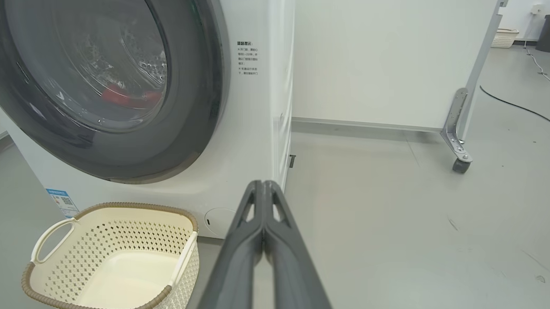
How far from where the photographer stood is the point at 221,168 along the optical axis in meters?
0.464

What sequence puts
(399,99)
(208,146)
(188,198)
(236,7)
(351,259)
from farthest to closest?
(399,99), (351,259), (188,198), (208,146), (236,7)

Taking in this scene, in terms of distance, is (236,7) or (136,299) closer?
(236,7)

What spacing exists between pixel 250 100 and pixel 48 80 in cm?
37.3

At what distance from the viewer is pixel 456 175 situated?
2.807 feet

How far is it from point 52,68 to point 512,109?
5.563 ft

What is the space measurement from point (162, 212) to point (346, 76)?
0.716 meters

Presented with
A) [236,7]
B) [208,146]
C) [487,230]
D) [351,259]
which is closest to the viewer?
[236,7]

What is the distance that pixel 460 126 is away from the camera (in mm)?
950

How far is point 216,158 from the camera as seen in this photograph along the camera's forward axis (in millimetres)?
453

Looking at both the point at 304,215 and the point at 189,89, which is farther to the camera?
the point at 304,215

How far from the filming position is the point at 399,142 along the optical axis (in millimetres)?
1014

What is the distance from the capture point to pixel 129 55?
16.95 inches

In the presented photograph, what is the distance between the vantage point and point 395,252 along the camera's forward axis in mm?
615

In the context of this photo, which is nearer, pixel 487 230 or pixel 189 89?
pixel 189 89

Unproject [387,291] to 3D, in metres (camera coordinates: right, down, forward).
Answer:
(0.227, 0.278, 0.535)

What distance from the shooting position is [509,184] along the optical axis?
824 millimetres

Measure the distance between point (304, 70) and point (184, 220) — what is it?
25.35 inches

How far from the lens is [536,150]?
979 mm

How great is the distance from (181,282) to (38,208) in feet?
2.013

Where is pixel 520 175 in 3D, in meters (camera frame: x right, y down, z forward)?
(0.775, 0.065, 0.863)

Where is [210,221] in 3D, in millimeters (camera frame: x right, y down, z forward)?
(-142, 146, 555)

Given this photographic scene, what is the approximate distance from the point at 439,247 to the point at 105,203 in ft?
2.497
